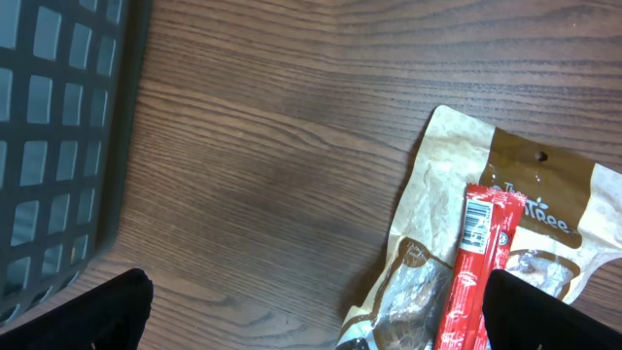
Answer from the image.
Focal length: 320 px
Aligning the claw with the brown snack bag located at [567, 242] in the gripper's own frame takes 16.8 centimeters to the right and 5.7 centimeters down.
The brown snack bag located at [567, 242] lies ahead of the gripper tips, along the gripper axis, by 9.4 centimeters.
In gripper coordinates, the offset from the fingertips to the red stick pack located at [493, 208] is 11.6 centimeters to the right, 3.4 centimeters down and 10.0 centimeters forward.
